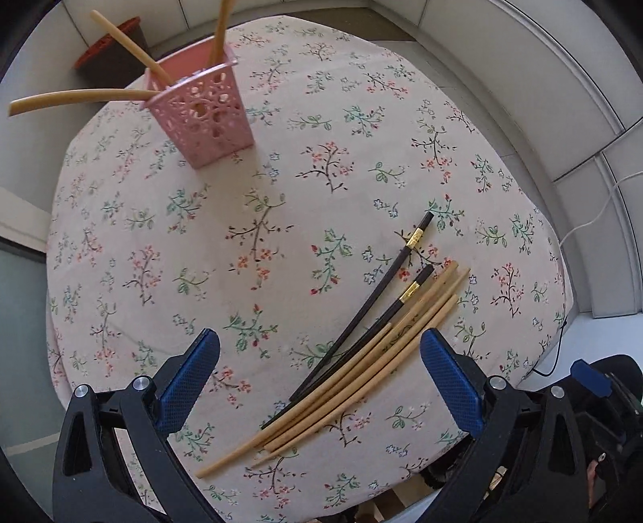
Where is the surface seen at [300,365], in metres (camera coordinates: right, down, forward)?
(-0.017, 0.081, 0.183)

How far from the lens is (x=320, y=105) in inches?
9.09

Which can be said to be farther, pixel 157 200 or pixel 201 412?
pixel 157 200

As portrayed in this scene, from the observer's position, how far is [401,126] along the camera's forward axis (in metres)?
0.23

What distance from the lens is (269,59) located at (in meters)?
0.25

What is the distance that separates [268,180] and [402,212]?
0.12 meters

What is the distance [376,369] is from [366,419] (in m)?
0.05

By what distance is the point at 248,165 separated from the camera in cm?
21.4

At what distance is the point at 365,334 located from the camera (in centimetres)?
18.7

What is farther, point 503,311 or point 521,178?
point 521,178

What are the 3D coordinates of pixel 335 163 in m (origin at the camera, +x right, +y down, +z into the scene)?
(0.013, -0.092, 0.216)

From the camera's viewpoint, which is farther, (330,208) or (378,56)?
(378,56)

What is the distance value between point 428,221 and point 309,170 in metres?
0.12

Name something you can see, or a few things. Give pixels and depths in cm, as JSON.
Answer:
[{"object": "loose chopsticks", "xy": [361, 354], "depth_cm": 18.3}, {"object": "floral cloth", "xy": [321, 133], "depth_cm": 22.3}, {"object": "pink holder", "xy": [205, 120], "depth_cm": 16.0}]

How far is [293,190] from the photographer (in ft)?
0.69

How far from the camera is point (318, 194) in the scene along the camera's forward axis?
21.0 cm

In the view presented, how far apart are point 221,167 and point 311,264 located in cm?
12.9

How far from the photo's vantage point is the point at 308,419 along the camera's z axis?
0.17 meters
